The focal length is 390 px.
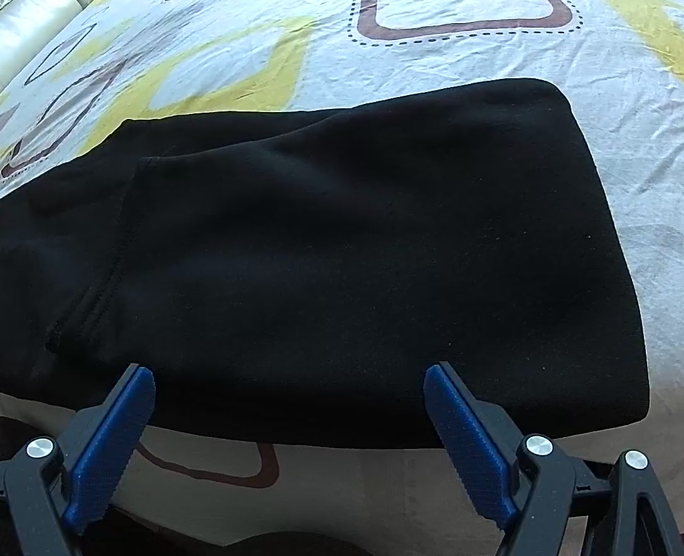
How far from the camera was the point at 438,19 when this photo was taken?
0.279 meters

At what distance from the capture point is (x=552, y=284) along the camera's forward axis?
0.416ft

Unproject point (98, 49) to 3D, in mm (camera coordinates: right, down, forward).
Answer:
(-484, -472, 567)

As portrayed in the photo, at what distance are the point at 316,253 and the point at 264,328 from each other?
38 millimetres

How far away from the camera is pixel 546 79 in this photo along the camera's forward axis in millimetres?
212

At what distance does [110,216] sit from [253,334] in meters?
0.161

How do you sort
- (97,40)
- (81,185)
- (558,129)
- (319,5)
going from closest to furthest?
(558,129)
(81,185)
(319,5)
(97,40)

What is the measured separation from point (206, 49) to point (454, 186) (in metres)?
0.364

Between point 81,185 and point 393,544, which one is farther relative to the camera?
point 81,185

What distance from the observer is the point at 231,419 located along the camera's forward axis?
6.09 inches

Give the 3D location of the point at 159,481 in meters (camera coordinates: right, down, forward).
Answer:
(-0.113, 0.135, 0.203)

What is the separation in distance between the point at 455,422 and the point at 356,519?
0.387 feet

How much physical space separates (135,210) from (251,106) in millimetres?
128

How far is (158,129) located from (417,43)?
0.220 metres

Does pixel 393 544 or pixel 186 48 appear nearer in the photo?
pixel 393 544

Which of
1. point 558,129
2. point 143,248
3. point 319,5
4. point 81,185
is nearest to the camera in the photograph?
point 558,129

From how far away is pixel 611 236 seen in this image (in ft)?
0.411

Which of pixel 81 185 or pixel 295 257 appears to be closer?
pixel 295 257

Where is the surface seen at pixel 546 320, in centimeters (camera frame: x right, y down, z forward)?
(7.4, 1.6, 12.4)

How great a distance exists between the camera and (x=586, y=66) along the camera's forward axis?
210 mm

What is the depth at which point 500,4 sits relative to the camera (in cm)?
27.7

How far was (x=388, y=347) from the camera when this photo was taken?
0.451ft

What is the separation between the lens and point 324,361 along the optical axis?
0.464 ft
